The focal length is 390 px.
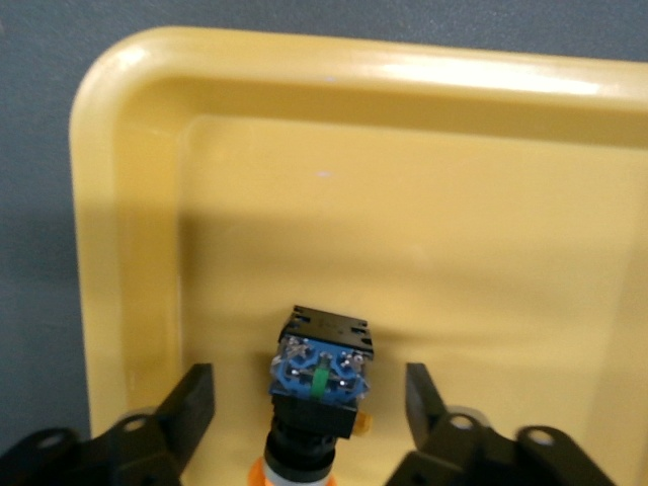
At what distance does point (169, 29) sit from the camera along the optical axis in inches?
4.73

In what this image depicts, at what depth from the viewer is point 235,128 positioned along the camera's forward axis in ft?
0.501

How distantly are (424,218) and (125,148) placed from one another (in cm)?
11.3

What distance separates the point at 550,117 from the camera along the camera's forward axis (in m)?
0.135

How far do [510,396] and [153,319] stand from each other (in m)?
0.159

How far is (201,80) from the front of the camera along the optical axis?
4.97 inches

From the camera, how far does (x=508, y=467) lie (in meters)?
0.098

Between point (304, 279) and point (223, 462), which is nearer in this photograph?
point (304, 279)

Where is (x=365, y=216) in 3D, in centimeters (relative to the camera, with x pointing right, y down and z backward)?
(1.6, -1.2, -16.0)

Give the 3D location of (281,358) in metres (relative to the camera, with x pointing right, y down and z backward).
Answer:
(-0.017, 0.043, -0.147)

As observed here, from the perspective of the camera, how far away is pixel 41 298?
175 mm

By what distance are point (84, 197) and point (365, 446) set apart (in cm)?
15.8

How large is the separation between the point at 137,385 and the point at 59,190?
3.47 inches

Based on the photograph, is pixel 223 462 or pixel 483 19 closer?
pixel 483 19

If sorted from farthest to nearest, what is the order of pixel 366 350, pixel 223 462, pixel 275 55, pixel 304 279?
pixel 223 462
pixel 304 279
pixel 366 350
pixel 275 55

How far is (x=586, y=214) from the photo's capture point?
0.159 m

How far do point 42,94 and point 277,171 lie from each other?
0.329ft

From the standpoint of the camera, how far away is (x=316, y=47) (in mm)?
121

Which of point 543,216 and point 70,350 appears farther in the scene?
point 70,350

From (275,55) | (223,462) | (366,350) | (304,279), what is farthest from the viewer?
(223,462)

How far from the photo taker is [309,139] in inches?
6.05

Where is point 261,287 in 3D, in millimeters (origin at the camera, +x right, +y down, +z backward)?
(-28, 18, -167)

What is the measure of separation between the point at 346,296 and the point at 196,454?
10.7 centimetres
